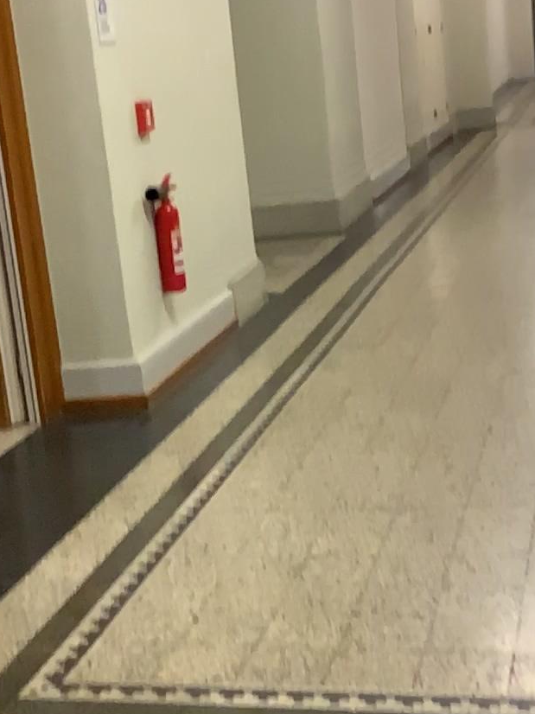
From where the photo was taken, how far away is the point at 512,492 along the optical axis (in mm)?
4372

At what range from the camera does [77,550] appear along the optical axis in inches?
166

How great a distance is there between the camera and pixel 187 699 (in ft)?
10.3

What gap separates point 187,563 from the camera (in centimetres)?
403
